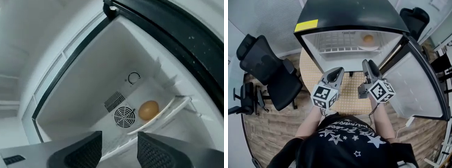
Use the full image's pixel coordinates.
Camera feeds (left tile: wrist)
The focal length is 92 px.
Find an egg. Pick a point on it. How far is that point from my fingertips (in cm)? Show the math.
Where the fingertips would meet: pixel (111, 130), depth ≈ 10.7 cm
Egg: pixel (148, 110), depth ≈ 19.8 cm
Forward = object depth - fingertip depth = 19.8 - 10.7 = 9.1 cm
Right of the fingertips ≈ 7.8 cm
Down from the fingertips ≈ 0.0 cm
Distance = sqrt(forward^2 + right^2 + down^2) = sqrt(9.1^2 + 7.8^2 + 0.0^2) = 12.0 cm
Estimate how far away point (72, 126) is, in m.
0.32
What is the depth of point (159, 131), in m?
0.29
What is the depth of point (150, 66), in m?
0.21
